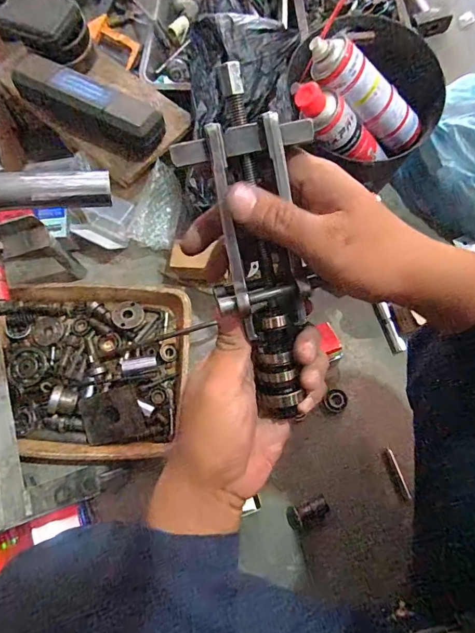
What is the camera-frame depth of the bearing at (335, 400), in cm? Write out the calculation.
Opposite edges: (335, 388), (335, 414)
True size parallel to the image plane: about 4.5 cm
Size in the image = 414 - 388 = 26 px
Focal length: about 400 px
Distance = focal length * true size / size in the image = 400 * 4.5 / 26 = 69.2 cm
